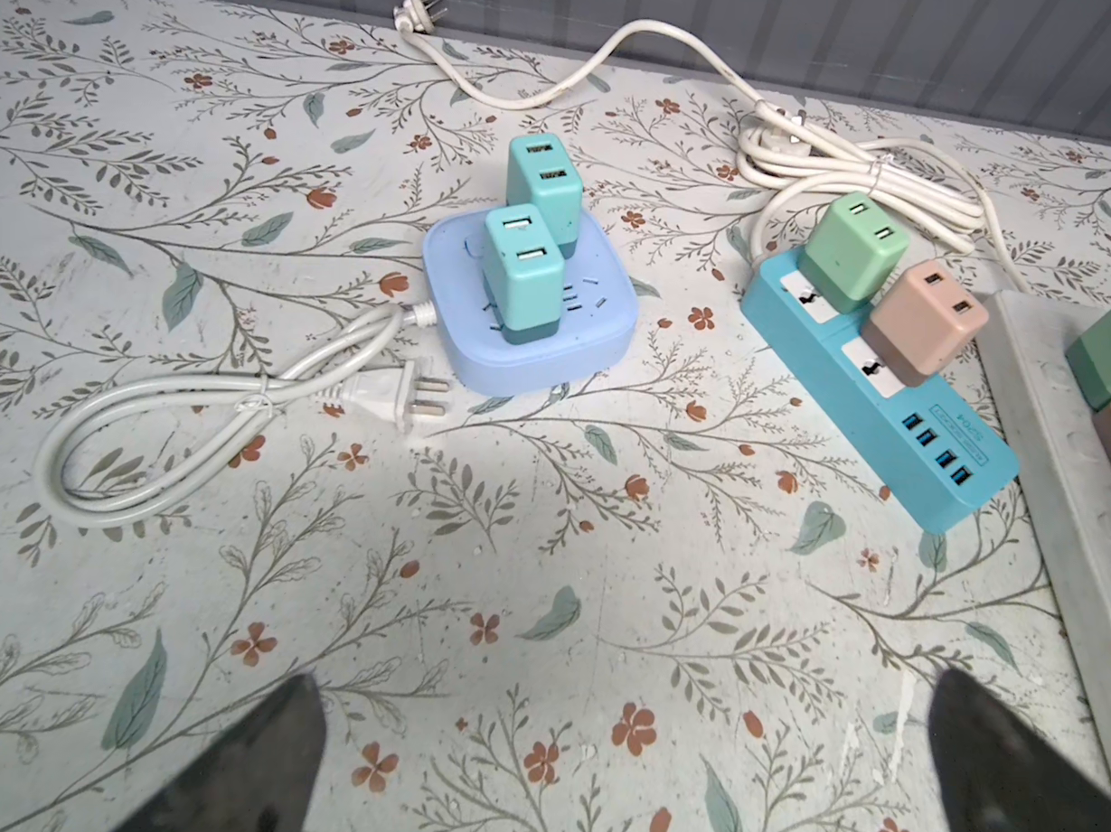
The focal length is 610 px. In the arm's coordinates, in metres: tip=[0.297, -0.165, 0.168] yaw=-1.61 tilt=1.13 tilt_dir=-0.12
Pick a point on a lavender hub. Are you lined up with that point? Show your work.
Lavender hub: at (487, 359)
Going straight down, the gripper lands at: (539, 799)
Error right in the picture ~ -0.038 m
Error up in the picture ~ 0.154 m
Picture right, in the arm's axes = (cos(yaw), sin(yaw)) = (cos(-1.61), sin(-1.61)) = (-0.039, -0.999)
Picture up, in the arm's axes = (-sin(yaw), cos(yaw)) = (0.999, -0.039)
Move = error right * picture right + error up * picture up = -0.038 * (-0.039, -0.999) + 0.154 * (0.999, -0.039) = (0.155, 0.032) m
Goal = tip + move = (0.297, -0.165) + (0.155, 0.032) = (0.452, -0.133) m
Length of the move = sqrt(0.155**2 + 0.032**2) = 0.158 m
Lined up (within 0.02 m)? 0.158 >= 0.02, so no
